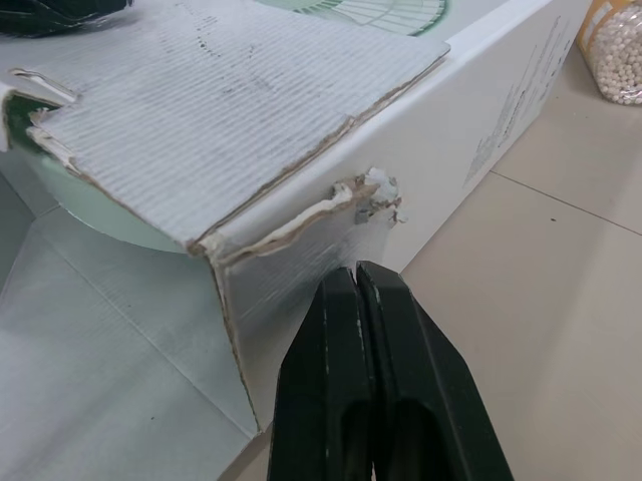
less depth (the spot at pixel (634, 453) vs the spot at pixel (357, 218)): The spot at pixel (357, 218)
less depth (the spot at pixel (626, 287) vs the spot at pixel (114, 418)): The spot at pixel (114, 418)
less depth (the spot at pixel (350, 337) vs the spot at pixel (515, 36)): The spot at pixel (350, 337)
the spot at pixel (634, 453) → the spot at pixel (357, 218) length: 112 mm
